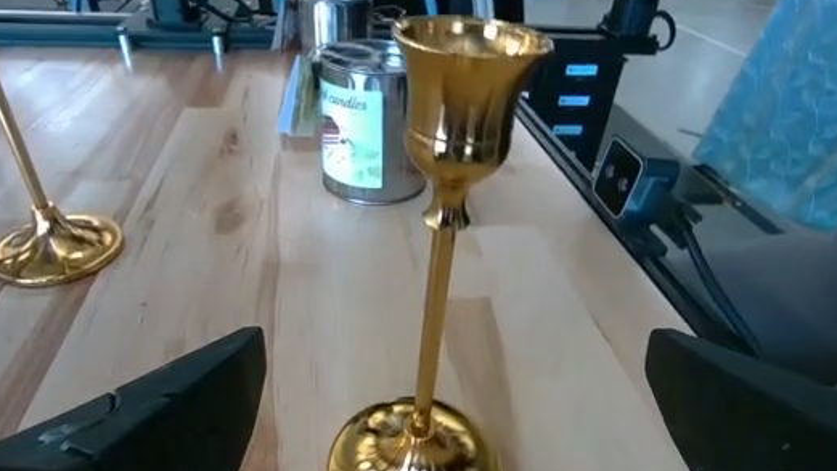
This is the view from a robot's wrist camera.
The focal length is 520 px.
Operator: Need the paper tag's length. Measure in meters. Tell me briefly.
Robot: The actual length of the paper tag is close to 0.063 m.
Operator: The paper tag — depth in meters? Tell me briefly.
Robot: Looking through the camera, the paper tag is about 0.326 m away.
